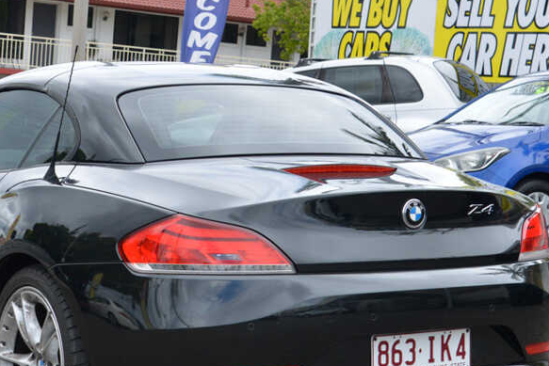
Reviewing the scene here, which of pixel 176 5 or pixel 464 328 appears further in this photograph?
pixel 176 5

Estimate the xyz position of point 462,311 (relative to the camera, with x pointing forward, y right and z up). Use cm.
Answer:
(405, 61, -42)

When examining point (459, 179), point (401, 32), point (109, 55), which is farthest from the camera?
point (109, 55)

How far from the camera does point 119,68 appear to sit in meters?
4.93

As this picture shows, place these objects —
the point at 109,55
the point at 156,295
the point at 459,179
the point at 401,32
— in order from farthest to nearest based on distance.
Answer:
the point at 109,55
the point at 401,32
the point at 459,179
the point at 156,295

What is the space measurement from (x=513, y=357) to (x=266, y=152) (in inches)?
44.7

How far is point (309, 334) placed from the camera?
3776 mm

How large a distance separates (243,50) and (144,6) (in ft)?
16.8

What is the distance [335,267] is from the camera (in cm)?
386

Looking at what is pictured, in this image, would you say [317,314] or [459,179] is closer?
[317,314]

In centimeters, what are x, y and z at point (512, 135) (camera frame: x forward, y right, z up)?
(1056, 201, 41)

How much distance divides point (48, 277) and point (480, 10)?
15.3m

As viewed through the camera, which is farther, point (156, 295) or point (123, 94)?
point (123, 94)

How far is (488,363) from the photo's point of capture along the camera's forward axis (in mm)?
4199

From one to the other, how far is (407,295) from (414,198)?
1.13 feet

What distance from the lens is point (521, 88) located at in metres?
11.6

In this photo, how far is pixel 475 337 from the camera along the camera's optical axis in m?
4.15

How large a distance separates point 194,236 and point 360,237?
545 mm

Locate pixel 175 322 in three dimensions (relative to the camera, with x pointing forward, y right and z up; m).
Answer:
(3.71, -0.30, -0.43)

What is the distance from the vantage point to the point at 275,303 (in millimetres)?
3742

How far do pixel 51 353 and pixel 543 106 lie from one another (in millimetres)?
7736

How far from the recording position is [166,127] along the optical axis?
14.7ft

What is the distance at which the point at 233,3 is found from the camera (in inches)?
1770
